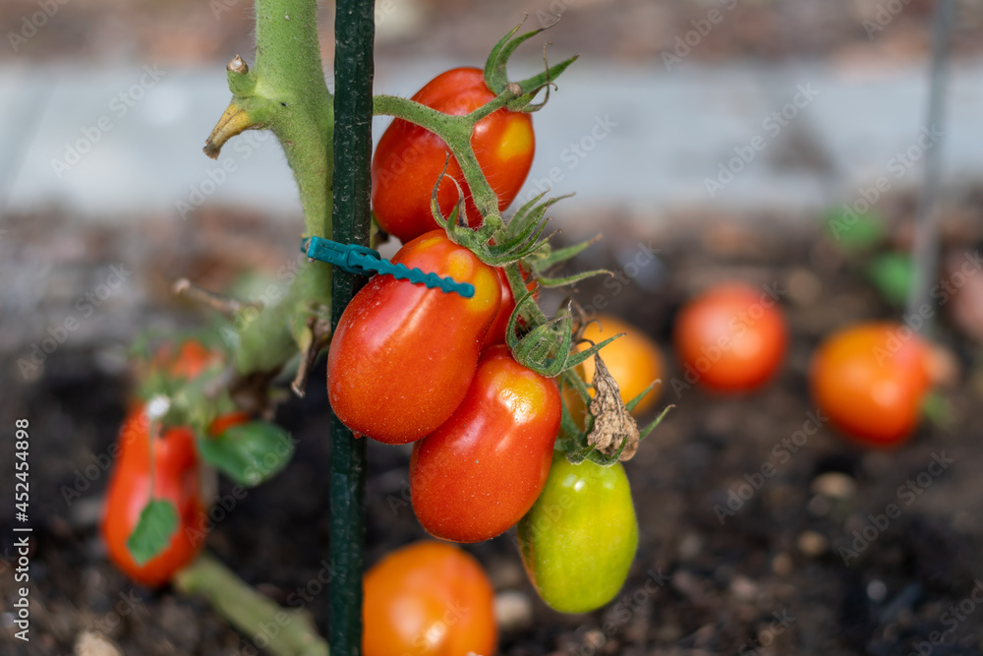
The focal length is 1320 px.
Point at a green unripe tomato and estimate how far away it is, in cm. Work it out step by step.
Location: (579, 536)
Opposite edges: (567, 611), (591, 463)
Apparent size = sqrt((591 - 567)**2 + (611 - 463)**2) = 150 px
Actual size ~ 4.5 cm
Depth = focal length * actual size / apparent size = 1320 * 4.5 / 150 = 39.6 cm
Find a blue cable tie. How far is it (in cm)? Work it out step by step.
Location: (377, 265)
Opposite edges: (301, 243), (474, 292)
Apparent size = sqrt((474 - 301)**2 + (292 - 243)**2) = 180 px
Actual size ~ 5.1 cm
Depth = focal length * actual size / apparent size = 1320 * 5.1 / 180 = 37.4 cm
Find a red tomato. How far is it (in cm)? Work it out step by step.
Location: (410, 344)
Opposite edges: (359, 433), (467, 250)
Apparent size = sqrt((467 - 359)**2 + (433 - 250)**2) = 212 px
Actual size ~ 5.8 cm
Depth = focal length * actual size / apparent size = 1320 * 5.8 / 212 = 36.1 cm
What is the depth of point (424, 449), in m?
0.381
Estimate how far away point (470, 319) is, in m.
0.359
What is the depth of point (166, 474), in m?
0.532
